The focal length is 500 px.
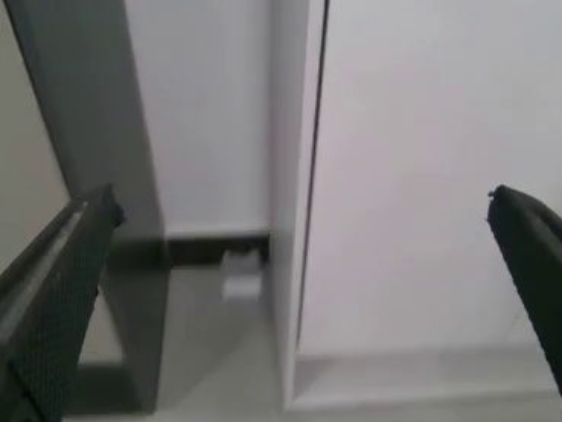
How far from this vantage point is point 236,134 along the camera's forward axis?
56.2cm

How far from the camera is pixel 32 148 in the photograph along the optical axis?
11.76 inches

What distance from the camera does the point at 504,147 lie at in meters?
0.33

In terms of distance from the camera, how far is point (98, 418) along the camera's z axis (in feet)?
1.86

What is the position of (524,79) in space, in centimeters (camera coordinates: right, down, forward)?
(14.2, -7.7, 29.4)

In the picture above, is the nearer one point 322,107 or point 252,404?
point 322,107

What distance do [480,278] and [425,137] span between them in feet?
0.59

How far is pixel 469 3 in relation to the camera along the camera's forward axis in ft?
0.85

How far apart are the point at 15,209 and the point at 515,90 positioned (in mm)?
329

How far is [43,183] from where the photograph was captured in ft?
1.04

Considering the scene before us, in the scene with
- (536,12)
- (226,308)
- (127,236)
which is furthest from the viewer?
(226,308)

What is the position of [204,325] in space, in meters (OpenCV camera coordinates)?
(-0.100, 0.150, 0.646)

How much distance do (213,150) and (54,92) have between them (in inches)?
11.81

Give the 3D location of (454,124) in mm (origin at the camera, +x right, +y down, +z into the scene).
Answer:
(108, -54, 314)

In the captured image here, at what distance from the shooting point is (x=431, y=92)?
296mm

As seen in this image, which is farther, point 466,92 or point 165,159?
point 165,159

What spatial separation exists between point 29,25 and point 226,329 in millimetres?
475

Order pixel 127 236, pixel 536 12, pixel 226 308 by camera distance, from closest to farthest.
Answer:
1. pixel 536 12
2. pixel 127 236
3. pixel 226 308

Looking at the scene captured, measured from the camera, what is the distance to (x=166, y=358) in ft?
2.02

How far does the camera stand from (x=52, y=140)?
0.30 m

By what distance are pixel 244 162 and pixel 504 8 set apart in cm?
37.0

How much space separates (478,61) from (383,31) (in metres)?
0.06

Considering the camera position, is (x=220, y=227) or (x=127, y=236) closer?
(x=127, y=236)
